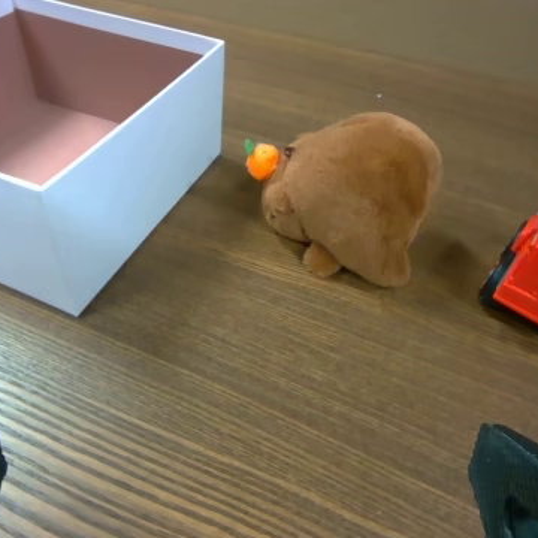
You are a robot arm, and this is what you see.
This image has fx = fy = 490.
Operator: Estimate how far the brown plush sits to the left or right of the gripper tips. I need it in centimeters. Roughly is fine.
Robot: right 6
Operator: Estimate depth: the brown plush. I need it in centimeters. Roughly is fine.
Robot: 27
